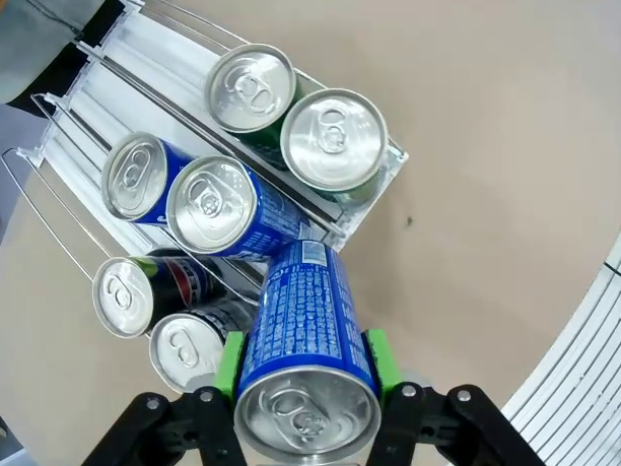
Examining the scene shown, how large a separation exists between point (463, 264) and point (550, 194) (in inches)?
4.34

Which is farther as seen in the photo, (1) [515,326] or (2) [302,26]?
(2) [302,26]

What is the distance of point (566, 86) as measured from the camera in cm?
28.4

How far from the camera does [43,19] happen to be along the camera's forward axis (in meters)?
0.30

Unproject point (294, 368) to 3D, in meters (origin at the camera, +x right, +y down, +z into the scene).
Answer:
(-0.005, 0.040, 0.102)

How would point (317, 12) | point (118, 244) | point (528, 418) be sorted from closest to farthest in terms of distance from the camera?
point (317, 12), point (118, 244), point (528, 418)

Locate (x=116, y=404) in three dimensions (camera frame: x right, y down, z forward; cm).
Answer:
(-22.6, 19.9, 35.1)

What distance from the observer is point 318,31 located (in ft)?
1.05

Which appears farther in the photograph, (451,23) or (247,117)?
(451,23)

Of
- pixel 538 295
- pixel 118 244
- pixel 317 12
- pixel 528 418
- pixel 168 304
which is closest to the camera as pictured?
pixel 168 304

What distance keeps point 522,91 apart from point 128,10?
450 mm

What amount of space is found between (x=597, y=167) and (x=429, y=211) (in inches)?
7.44

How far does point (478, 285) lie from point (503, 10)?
0.930 feet

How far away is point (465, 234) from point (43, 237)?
0.47 metres

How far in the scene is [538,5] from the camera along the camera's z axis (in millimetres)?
287

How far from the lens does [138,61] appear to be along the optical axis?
0.35m

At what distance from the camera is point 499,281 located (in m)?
0.29

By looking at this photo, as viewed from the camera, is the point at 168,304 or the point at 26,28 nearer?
the point at 168,304

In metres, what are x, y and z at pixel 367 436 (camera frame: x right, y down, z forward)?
(0.020, 0.069, 0.110)

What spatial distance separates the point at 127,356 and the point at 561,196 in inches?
18.53

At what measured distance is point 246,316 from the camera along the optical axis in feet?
0.84

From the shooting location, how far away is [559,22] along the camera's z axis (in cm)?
28.3

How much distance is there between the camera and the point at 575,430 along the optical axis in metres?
0.39
